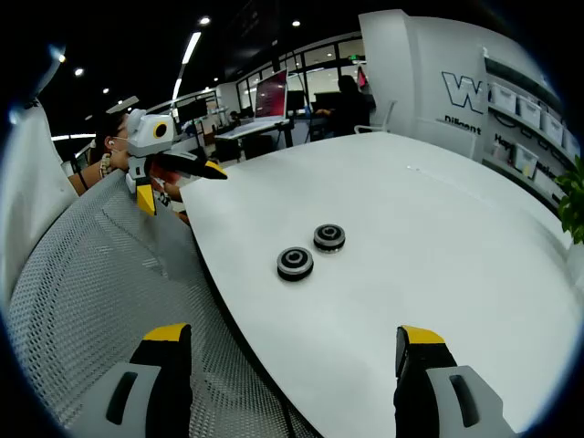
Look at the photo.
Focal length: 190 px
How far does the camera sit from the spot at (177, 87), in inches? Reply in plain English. The spot at (177, 87) appears at a camera distance of 103.6 inches.
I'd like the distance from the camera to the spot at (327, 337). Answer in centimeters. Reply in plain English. The spot at (327, 337) appears at a camera distance of 16.0 centimeters.
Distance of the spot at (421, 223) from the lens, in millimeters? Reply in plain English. The estimated depth of the spot at (421, 223) from the camera is 266 millimeters.
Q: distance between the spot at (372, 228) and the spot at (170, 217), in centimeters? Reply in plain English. The distance separating the spot at (372, 228) and the spot at (170, 217) is roughly 34.4 centimeters.
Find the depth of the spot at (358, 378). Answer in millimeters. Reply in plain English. The estimated depth of the spot at (358, 378) from the camera is 123 millimeters.
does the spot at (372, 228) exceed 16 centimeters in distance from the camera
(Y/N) Y
